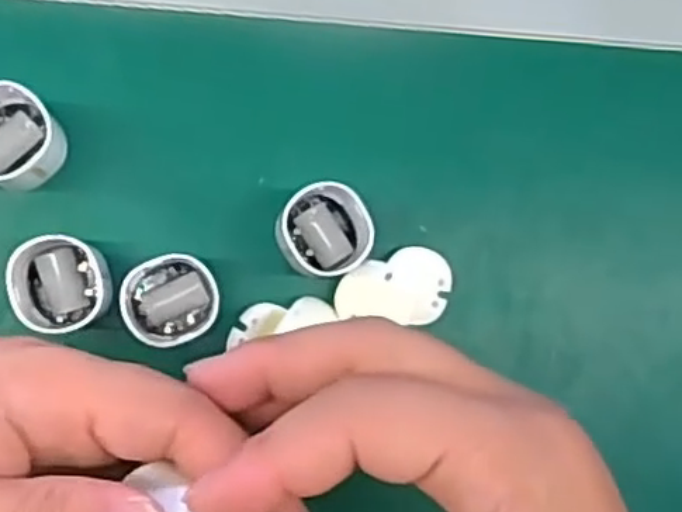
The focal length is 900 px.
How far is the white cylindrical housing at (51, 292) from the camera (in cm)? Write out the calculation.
Edges: (5, 286), (111, 286)
Real size: about 3.5 cm
Size in the image = 111 - 5 = 106 px
Depth = focal length * real size / size in the image = 900 * 3.5 / 106 = 29.7 cm
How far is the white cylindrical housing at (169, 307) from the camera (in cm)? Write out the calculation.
Edges: (118, 300), (220, 300)
Real size: about 3.5 cm
Size in the image = 220 - 118 = 102 px
Depth = focal length * real size / size in the image = 900 * 3.5 / 102 = 30.9 cm
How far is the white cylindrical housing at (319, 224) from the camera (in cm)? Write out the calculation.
Edges: (276, 229), (375, 229)
Real size: about 3.5 cm
Size in the image = 375 - 276 = 99 px
Depth = focal length * real size / size in the image = 900 * 3.5 / 99 = 31.8 cm
